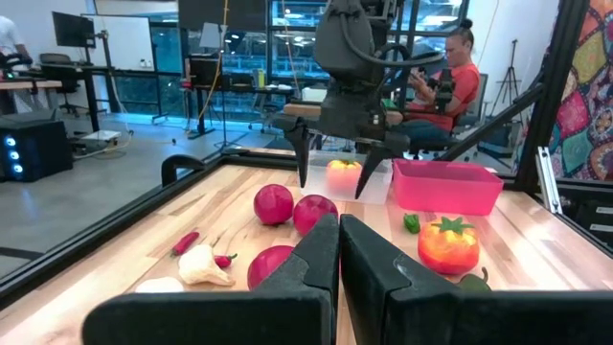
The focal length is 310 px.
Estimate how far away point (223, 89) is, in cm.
380.4
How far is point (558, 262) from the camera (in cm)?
43.7
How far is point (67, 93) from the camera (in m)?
3.90
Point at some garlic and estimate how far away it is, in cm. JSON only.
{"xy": [198, 269], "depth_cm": 35.1}
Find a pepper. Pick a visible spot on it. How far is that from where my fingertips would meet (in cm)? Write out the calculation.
Where the fingertips would meet: at (338, 230), depth ≈ 11.0 cm
Pepper: at (190, 236), depth ≈ 44.7 cm
Forward = object depth − fingertip depth = 44.7 − 11.0 = 33.7 cm
Right of the fingertips ≈ -18.3 cm
Down from the fingertips ≈ 6.8 cm
Distance = √(forward² + right² + down²) = √(33.7² + (-18.3)² + 6.8²) = 38.9 cm
